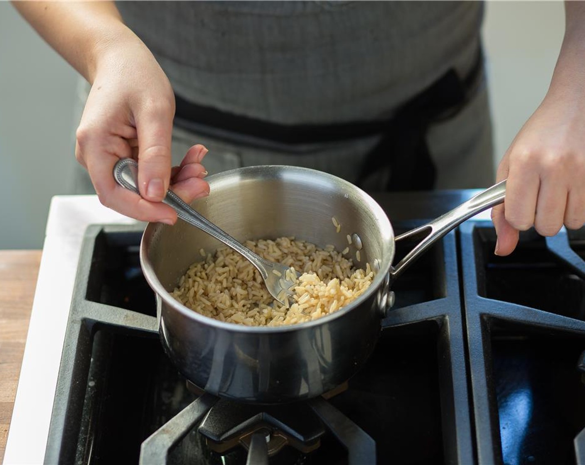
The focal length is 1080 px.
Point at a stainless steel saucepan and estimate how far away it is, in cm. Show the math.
Pixel: (292, 344)
Opposite edges: (163, 347), (503, 184)
Apparent size = √((503 − 163)² + (347 − 184)²) = 377 px
Real size ≈ 23.9 cm
Depth = focal length × real size / apparent size = 1080 × 23.9 / 377 = 68.5 cm
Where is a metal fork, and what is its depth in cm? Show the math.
Pixel: (192, 217)
Opposite edges: (115, 165), (291, 287)
Apparent size = √((291 − 115)² + (287 − 165)²) = 214 px
Real size ≈ 14.6 cm
Depth = focal length × real size / apparent size = 1080 × 14.6 / 214 = 73.7 cm
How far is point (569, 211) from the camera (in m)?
0.707
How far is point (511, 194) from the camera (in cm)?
69.6
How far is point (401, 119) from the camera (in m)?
0.991
